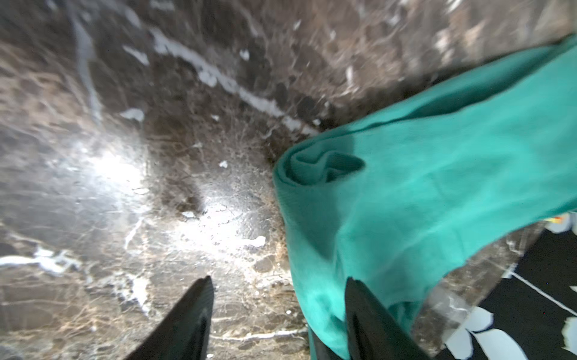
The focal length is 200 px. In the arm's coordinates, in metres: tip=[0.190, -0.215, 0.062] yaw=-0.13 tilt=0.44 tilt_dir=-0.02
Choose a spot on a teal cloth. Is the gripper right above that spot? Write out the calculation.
Teal cloth: at (411, 185)
Going straight down, the gripper lands at: (253, 227)
Gap right in the image ≈ 0.128 m
Gap up in the image ≈ 0.011 m
Image right, in the arm's axes = (cos(yaw), sin(yaw)) = (cos(-0.13), sin(-0.13)) = (0.992, -0.130)
Image up, in the arm's axes = (-sin(yaw), cos(yaw)) = (0.130, 0.992)
Move = gap right × image right + gap up × image up = 0.128 × (0.992, -0.130) + 0.011 × (0.130, 0.992) = (0.128, -0.006) m
New position = tip + move = (0.190, -0.215) + (0.128, -0.006) = (0.318, -0.221) m
Length of the move = √(0.128² + (-0.006)²) = 0.128 m
Lined up (within 0.02 m)? 0.128 ≥ 0.02, so no
